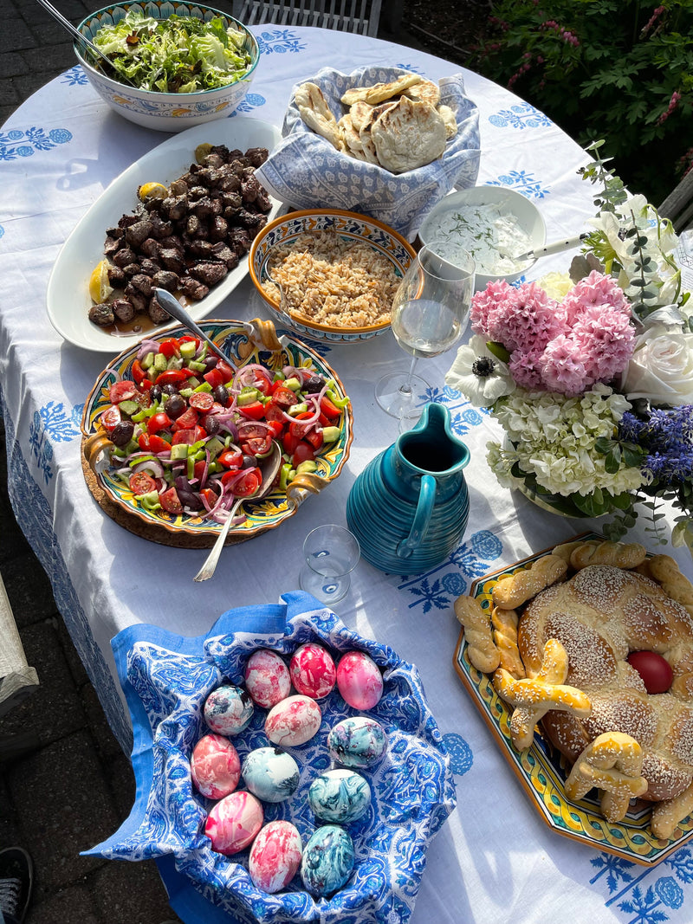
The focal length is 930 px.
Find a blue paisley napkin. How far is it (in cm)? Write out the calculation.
Position in the image: (360, 179)
Edges: (255, 171), (479, 155)
Size in the image = sqrt((479 - 255)^2 + (171 - 155)^2) = 225 px
Actual size: about 29.6 cm
Distance = focal length * actual size / size in the image = 930 * 29.6 / 225 = 122.3 cm
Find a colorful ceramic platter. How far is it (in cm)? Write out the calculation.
Position in the image: (253, 511)
Edges: (93, 493), (344, 395)
Size in the image = sqrt((344 - 93)^2 + (493 - 395)^2) = 269 px
Actual size: about 29.5 cm
Distance = focal length * actual size / size in the image = 930 * 29.5 / 269 = 102.0 cm
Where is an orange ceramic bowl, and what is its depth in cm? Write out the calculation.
Position in the image: (346, 233)
Edges: (249, 268), (414, 253)
Size in the image = sqrt((414 - 249)^2 + (268 - 253)^2) = 166 px
Actual size: about 21.7 cm
Distance = focal length * actual size / size in the image = 930 * 21.7 / 166 = 121.6 cm
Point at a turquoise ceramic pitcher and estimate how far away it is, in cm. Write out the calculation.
Position in the image: (413, 498)
Edges: (385, 570), (446, 408)
Size in the image = sqrt((446 - 385)^2 + (570 - 408)^2) = 173 px
Actual size: about 17.8 cm
Distance = focal length * actual size / size in the image = 930 * 17.8 / 173 = 95.7 cm
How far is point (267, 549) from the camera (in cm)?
101.9
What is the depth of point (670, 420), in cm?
87.6
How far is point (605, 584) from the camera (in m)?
0.949
